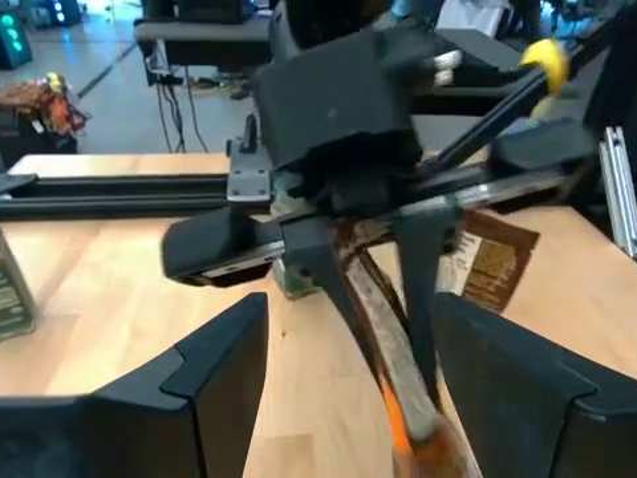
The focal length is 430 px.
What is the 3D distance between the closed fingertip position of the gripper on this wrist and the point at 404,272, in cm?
7.1

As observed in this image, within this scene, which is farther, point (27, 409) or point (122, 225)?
point (122, 225)

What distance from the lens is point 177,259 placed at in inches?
7.18

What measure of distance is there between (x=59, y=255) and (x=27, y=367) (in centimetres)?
14.5

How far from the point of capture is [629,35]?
45.2 centimetres

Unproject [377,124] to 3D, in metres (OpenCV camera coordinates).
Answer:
(0.018, -0.036, 0.134)

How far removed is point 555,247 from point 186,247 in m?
0.441

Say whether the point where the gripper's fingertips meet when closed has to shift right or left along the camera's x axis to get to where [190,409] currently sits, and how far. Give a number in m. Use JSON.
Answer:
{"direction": "left", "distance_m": 0.025}

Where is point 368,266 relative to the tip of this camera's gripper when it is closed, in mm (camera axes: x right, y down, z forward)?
(13, -9, 73)

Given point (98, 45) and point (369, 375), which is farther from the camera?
point (98, 45)

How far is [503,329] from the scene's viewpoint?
0.082 meters

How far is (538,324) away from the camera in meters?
0.384

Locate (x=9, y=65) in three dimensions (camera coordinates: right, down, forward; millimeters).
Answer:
(-2713, -1523, 3702)

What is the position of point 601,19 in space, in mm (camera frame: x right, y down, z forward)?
(295, -229, 452)

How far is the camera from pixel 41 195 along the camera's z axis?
509 mm

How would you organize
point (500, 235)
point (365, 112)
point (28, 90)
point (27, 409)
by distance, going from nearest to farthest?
1. point (27, 409)
2. point (365, 112)
3. point (500, 235)
4. point (28, 90)

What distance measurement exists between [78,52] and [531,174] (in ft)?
16.142

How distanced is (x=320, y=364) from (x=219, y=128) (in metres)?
2.815

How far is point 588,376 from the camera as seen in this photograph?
64 mm

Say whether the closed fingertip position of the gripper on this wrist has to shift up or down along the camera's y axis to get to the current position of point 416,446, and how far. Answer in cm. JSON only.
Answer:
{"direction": "down", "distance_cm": 5.4}

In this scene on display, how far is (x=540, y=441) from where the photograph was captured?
65 millimetres

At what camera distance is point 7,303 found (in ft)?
1.062

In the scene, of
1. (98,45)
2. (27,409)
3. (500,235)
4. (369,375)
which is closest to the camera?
(27,409)

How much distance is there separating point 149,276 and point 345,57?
1.111ft

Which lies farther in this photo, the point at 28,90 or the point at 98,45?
the point at 98,45

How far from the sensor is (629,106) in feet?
1.616
